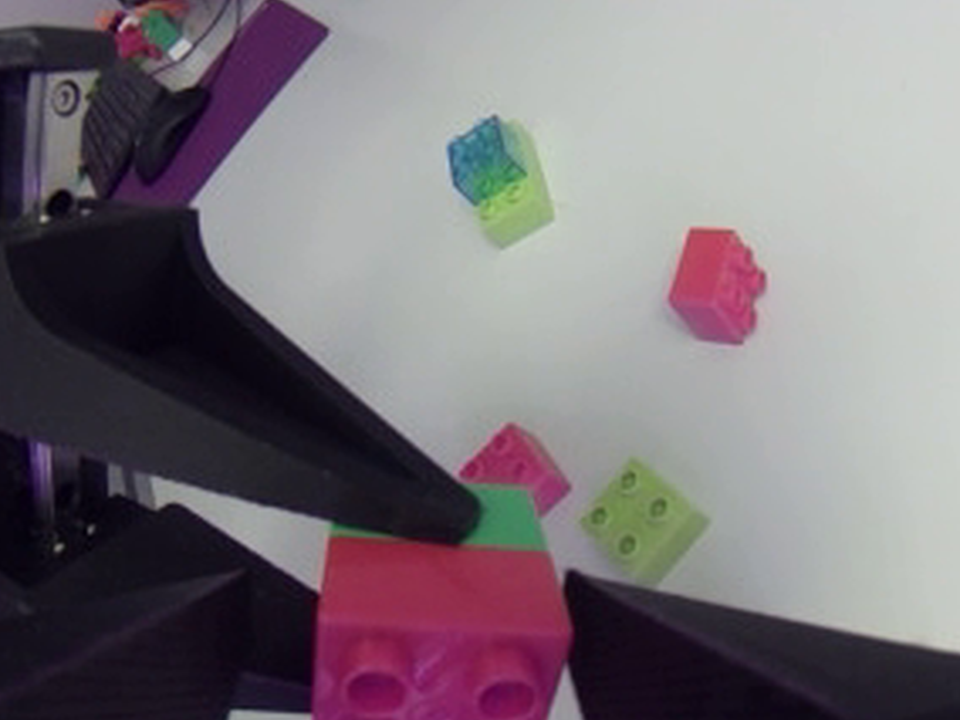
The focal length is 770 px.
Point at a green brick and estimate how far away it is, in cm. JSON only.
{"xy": [643, 525], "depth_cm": 24.5}
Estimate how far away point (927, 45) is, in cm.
24.8
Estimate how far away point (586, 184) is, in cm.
35.4
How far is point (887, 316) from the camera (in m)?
0.230
